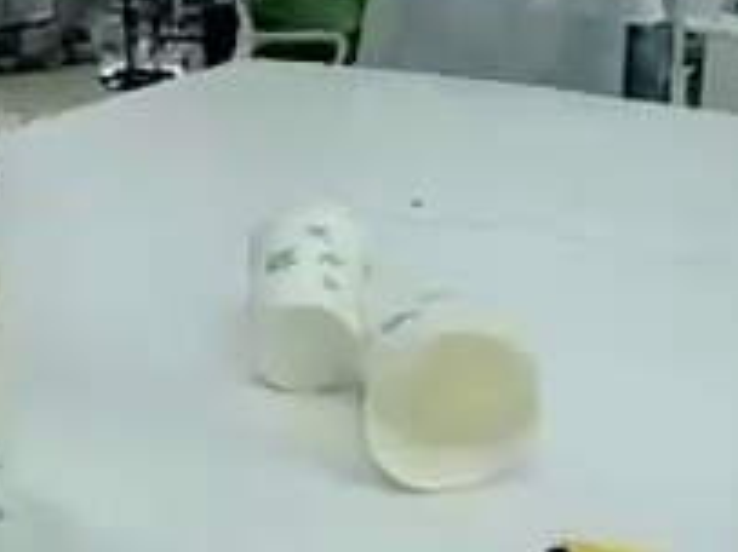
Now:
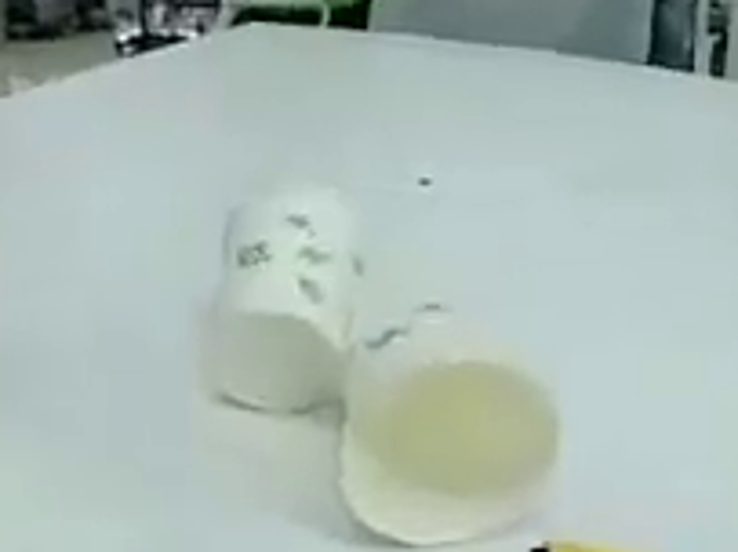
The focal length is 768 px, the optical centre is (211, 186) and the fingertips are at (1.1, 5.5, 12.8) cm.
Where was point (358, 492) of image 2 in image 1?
[379, 447]
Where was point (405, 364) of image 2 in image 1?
[417, 339]
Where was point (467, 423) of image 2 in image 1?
[467, 387]
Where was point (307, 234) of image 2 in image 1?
[325, 242]
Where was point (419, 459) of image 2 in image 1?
[429, 419]
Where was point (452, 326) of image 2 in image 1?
[453, 309]
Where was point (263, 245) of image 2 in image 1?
[290, 251]
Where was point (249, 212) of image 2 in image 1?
[274, 225]
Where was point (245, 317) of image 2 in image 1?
[278, 311]
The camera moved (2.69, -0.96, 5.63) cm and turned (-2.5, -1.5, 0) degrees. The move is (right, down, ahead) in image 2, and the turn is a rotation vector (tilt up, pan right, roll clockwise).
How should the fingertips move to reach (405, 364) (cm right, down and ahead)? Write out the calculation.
In image 1: (417, 339)
Lens distortion: small
With the camera's turn undone = (417, 339) rotated by (2.5, 1.5, 0) degrees = (437, 305)
Disparity in y = 305 - 364 = -59 px
Pixels from centre = 305 - 186 = 119 px
Depth = (focal length * move down - pixels from centre * move ahead) / disparity = (768 * (-0.96) - 119 * 5.63) / (-59) = (-737.28 - 669.97) / (-59) = -1407.25 / (-59) = 23.9 cm
Right of the camera: about 6.3 cm
Down from the camera: about 5.8 cm
From the fingertips = (right, down, depth) - fingertips = (6.3, 5.8, 23.9) - (1.1, 5.5, 12.8) = (5.2, 0.3, 11.1) cm
Would closing now pinch that exact spot? no
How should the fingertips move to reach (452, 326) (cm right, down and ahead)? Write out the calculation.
In image 1: (453, 309)
Lens distortion: small
With the camera's turn undone = (453, 309) rotated by (2.5, 1.5, 0) degrees = (474, 276)
Disparity in y = 276 - 326 = -50 px
Pixels from centre = 276 - 186 = 90 px
Depth = (focal length * move down - pixels from centre * move ahead) / disparity = (768 * (-0.96) - 90 * 5.63) / (-50) = (-737.28 - 506.7) / (-50) = -1243.98 / (-50) = 24.9 cm
Right of the camera: about 8.2 cm
Down from the camera: about 4.8 cm
From the fingertips = (right, down, depth) - fingertips = (8.2, 4.8, 24.9) - (1.1, 5.5, 12.8) = (7.1, -0.7, 12.1) cm
Would closing now pinch that exact spot? no
